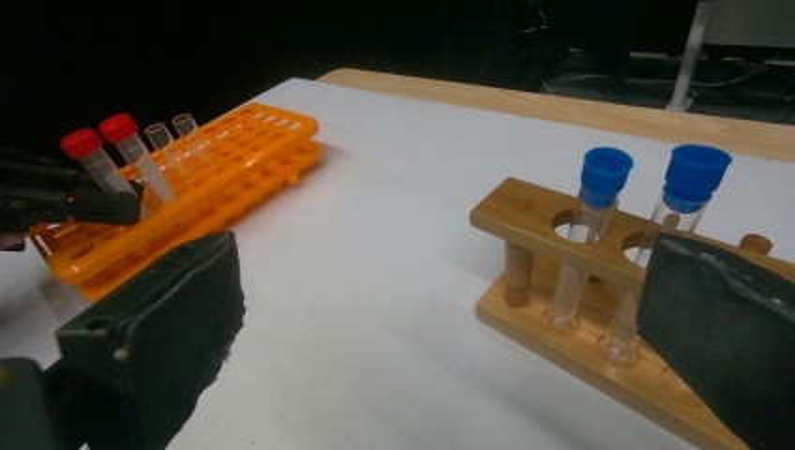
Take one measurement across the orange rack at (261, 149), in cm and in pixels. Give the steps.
Real span ≈ 24.0 cm
Opposite edges: (50, 267), (316, 120)
Span in the image = √((316 − 50)² + (267 − 120)²) = 304 px
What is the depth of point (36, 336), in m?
0.30
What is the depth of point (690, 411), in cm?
17.5
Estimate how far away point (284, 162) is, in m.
0.40
